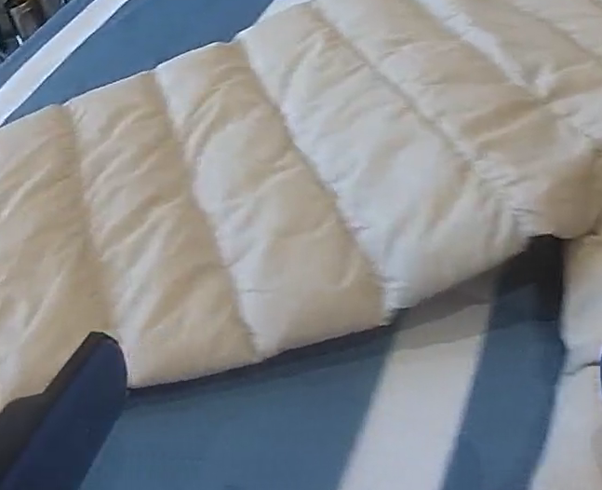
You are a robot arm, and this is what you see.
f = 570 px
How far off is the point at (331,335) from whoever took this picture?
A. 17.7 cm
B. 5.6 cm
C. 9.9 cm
A.

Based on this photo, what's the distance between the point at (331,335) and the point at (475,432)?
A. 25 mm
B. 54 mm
B.

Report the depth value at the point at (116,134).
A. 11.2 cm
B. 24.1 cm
B.

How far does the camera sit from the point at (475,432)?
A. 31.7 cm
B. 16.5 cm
B.

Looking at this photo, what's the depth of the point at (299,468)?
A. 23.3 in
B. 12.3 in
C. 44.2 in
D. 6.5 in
D.

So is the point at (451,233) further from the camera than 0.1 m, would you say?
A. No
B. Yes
B.

